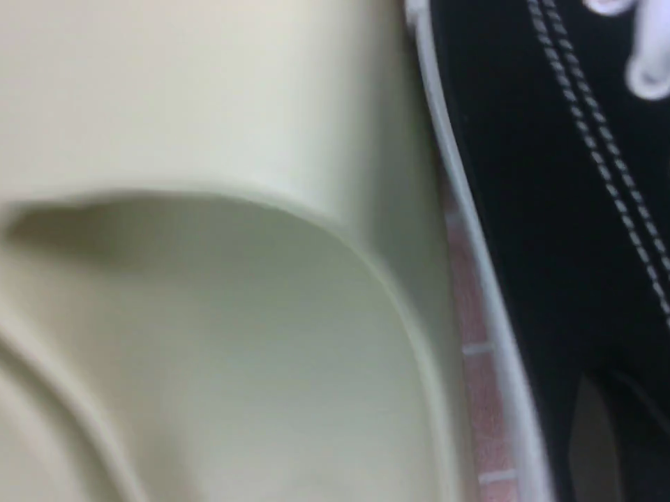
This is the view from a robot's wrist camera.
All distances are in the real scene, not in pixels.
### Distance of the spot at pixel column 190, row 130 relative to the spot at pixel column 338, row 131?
1.1 inches.

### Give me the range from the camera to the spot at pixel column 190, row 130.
4.7 inches.

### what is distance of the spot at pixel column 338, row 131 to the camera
5.1 inches.

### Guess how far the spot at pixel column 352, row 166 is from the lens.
5.1 inches.

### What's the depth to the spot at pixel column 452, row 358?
6.6 inches.

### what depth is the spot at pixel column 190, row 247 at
7.2 inches.

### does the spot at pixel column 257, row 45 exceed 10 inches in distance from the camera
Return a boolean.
False

